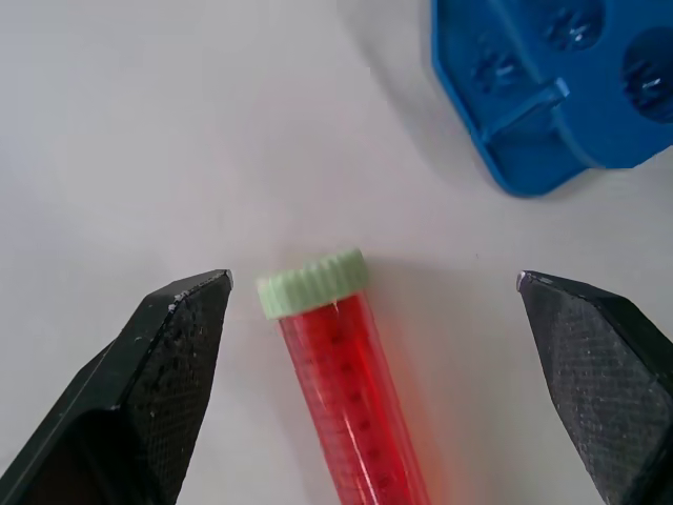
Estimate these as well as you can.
Q: Rotating the image by a half turn, which half holds the blue rack located at [559, 84], right or left?
A: Left.
Q: Which direction, right or left, would a camera pan that heads toward the blue rack located at [559, 84]?
A: Right.
